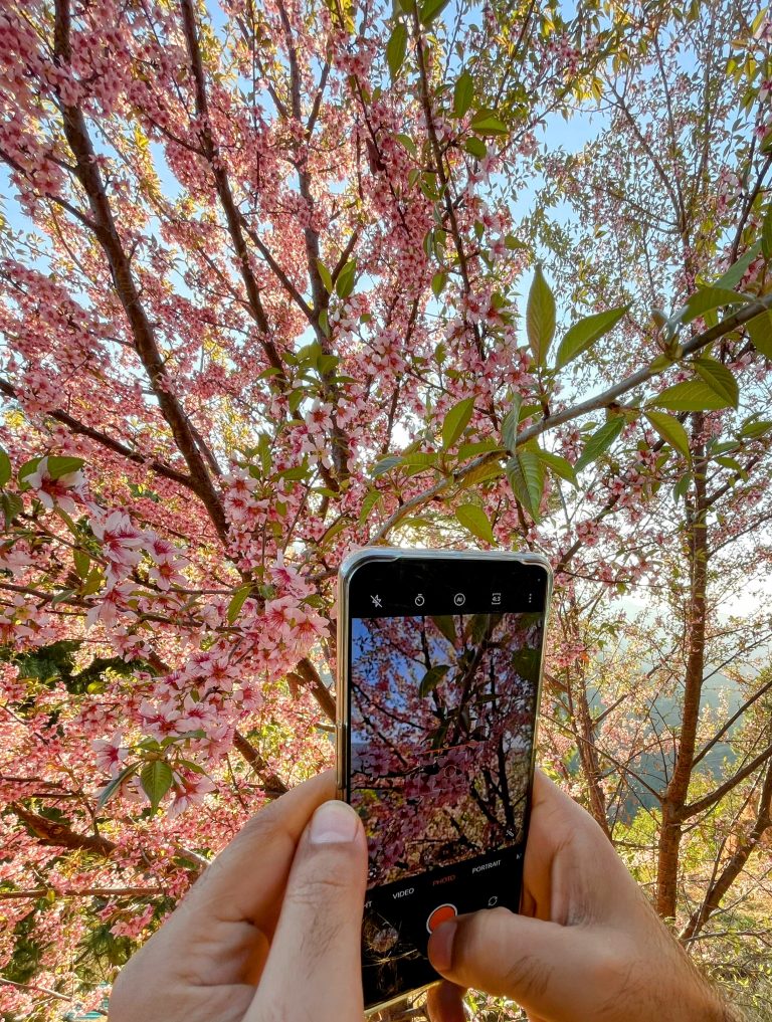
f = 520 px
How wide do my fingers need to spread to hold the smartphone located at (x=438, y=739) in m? 0.069
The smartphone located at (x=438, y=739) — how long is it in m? 0.153
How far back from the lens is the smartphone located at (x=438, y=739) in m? 0.185
